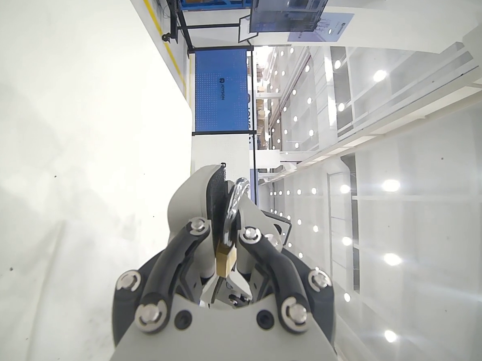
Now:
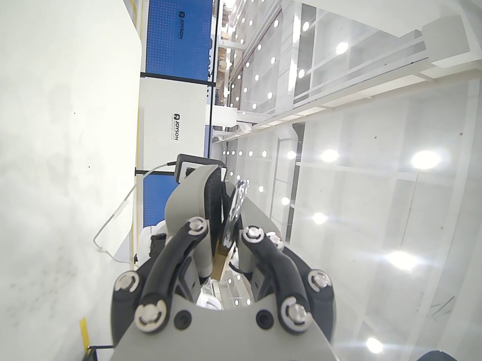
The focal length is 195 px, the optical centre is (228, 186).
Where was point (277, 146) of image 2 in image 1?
[327, 181]
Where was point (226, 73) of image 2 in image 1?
[265, 120]
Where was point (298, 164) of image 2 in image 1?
[355, 198]
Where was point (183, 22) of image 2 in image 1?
[224, 86]
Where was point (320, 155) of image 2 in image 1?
[380, 186]
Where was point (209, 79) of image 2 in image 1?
[250, 128]
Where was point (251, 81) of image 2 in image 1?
[290, 122]
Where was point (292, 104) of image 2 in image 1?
[336, 137]
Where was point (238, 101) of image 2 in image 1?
[280, 143]
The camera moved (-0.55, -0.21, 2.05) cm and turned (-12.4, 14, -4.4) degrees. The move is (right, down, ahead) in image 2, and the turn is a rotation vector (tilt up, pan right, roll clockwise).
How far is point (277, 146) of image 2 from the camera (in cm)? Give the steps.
In image 1: (327, 181)
Lens distortion: small
With the camera's turn undone = (327, 181) rotated by (12.4, -14, 4.4) degrees = (276, 146)
Shift in x = 276 - 277 = -1 px, too small to triangulate
Depth ~ 990.0 cm
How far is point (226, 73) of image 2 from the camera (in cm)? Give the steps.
In image 1: (265, 120)
Lens distortion: small
With the camera's turn undone = (265, 120) rotated by (12.4, -14, 4.4) degrees = (225, 72)
Shift in x = 225 - 226 = -1 px, too small to triangulate
Depth ~ 996.9 cm
